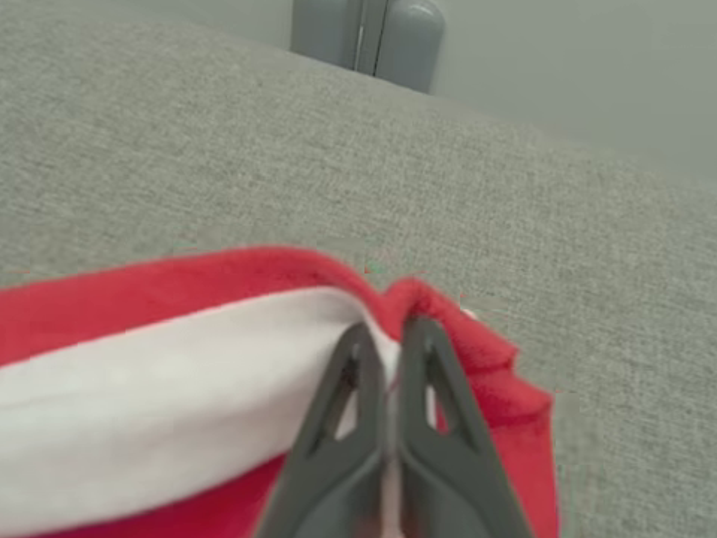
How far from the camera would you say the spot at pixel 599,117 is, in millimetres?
523

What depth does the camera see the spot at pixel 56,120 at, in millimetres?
191

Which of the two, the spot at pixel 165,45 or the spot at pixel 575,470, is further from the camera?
spot at pixel 165,45

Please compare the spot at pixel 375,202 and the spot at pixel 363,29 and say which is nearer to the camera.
spot at pixel 375,202

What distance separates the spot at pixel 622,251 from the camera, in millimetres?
196

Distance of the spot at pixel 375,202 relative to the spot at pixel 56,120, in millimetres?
85

